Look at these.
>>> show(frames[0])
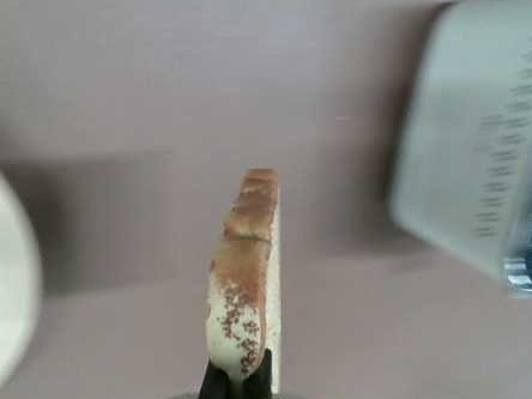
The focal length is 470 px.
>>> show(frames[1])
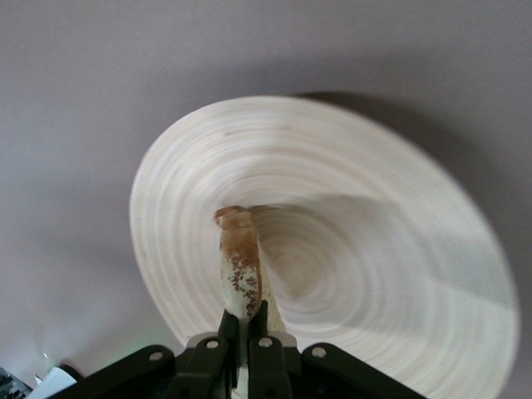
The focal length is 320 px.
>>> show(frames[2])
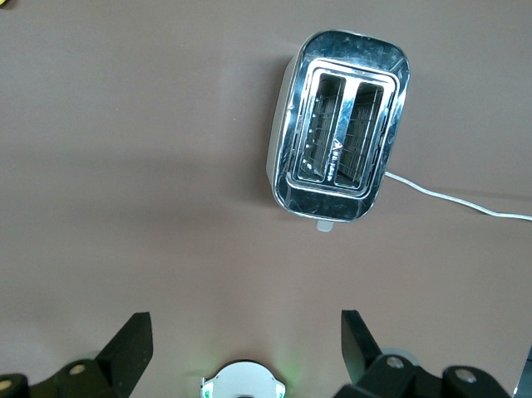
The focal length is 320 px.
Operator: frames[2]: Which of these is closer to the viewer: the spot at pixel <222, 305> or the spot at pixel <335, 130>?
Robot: the spot at pixel <335, 130>
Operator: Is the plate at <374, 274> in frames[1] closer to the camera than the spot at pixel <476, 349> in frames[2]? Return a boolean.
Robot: true
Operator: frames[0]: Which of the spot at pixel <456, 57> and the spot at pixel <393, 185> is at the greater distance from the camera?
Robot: the spot at pixel <393, 185>
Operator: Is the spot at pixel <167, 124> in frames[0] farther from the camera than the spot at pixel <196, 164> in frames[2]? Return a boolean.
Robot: false
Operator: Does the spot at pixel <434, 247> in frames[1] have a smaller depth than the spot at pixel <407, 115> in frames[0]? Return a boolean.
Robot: true
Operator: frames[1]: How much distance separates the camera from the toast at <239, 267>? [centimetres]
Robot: 14.2 centimeters
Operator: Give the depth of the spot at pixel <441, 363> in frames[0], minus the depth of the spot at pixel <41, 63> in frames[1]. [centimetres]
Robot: 31.8 centimeters
